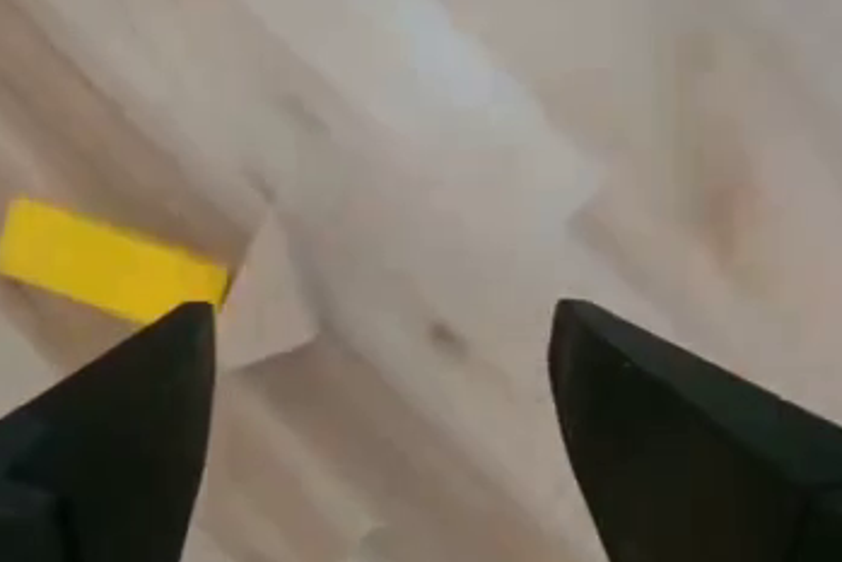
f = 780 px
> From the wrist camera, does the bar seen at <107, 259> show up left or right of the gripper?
left
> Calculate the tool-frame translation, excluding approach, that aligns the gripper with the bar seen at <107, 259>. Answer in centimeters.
7.3 to the left, 4.2 down
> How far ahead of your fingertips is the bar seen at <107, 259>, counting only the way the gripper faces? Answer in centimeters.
11.9
